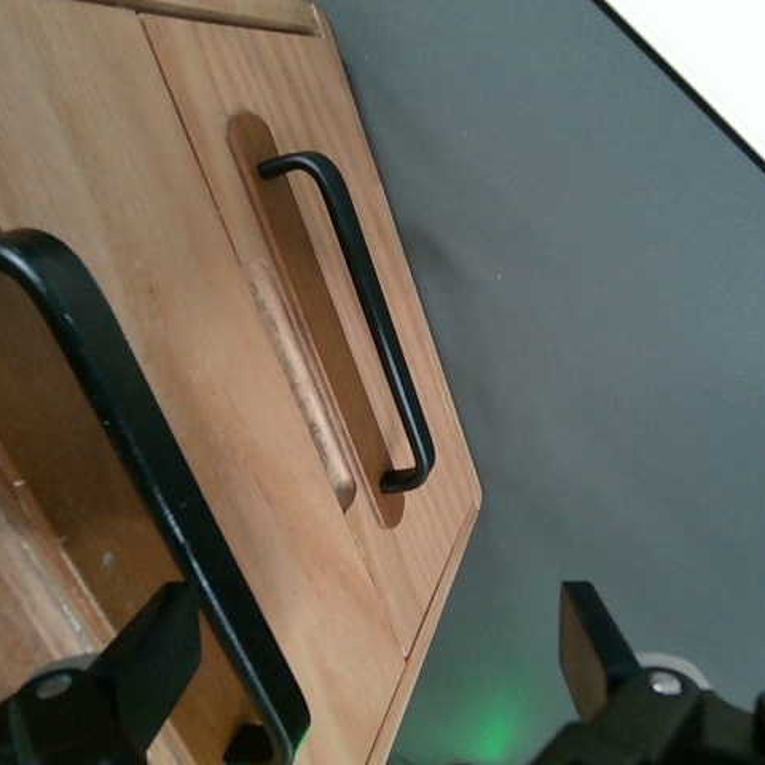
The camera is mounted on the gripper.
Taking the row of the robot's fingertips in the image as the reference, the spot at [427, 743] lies below it.
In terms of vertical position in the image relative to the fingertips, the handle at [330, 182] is further up.
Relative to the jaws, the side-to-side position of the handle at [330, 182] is 25 mm left.
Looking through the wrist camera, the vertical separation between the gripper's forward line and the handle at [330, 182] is 123 mm up.
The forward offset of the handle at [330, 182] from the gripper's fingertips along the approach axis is 120 mm.
